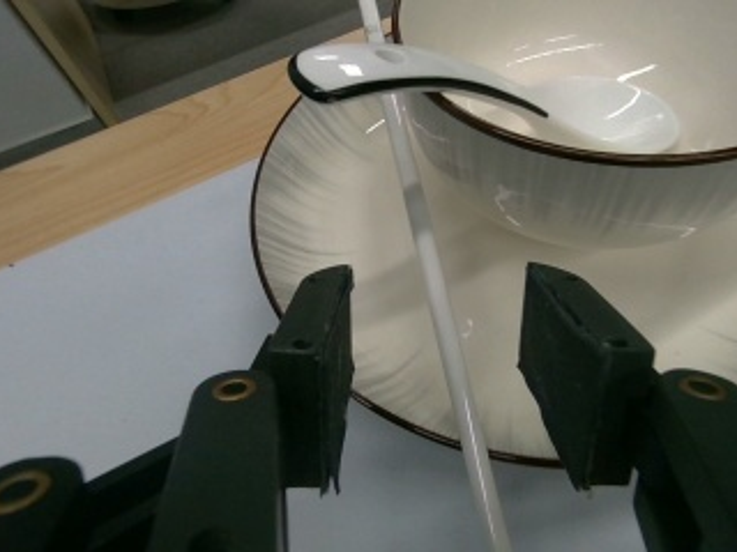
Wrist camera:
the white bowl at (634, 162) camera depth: 10 cm
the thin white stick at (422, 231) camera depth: 14 cm
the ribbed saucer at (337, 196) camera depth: 18 cm
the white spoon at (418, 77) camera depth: 10 cm
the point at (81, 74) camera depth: 114 cm
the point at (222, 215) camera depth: 20 cm
